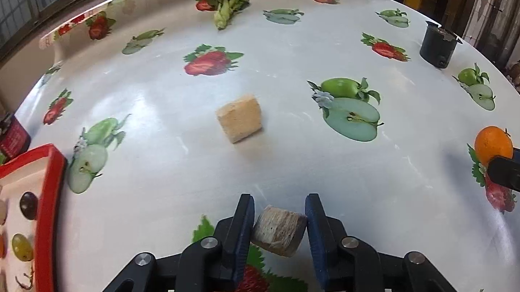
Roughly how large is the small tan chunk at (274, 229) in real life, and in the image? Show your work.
Real span: about 2.5 cm
Edge pixels: (255, 223), (302, 238)
Apparent span = sqrt((302 - 255)^2 + (238 - 223)^2) = 49 px
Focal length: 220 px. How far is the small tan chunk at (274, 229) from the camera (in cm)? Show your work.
Depth = focal length * real span / apparent span = 220 * 2.5 / 49 = 11.2 cm
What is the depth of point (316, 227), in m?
0.09
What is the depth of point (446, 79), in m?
0.27
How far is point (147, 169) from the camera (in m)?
0.16
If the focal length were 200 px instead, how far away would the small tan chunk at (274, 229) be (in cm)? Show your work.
Depth = focal length * real span / apparent span = 200 * 2.5 / 49 = 10.2 cm
